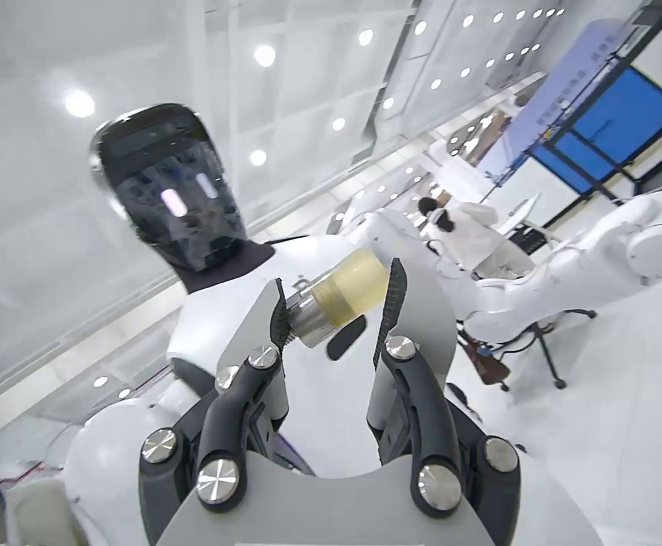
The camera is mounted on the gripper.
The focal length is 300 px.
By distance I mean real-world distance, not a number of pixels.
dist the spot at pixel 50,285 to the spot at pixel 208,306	366.3 cm
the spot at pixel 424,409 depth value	7.0 cm
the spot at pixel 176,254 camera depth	44.8 cm
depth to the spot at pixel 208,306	41.1 cm
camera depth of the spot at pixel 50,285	297.2 cm
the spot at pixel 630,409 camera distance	114.9 cm
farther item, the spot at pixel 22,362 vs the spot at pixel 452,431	the spot at pixel 22,362
